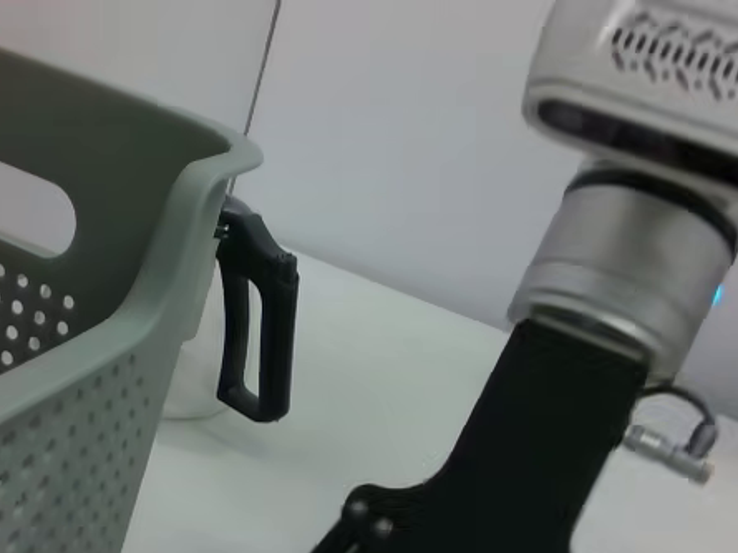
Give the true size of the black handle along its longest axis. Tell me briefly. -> A ruler laid along the black handle would read about 0.108 m.
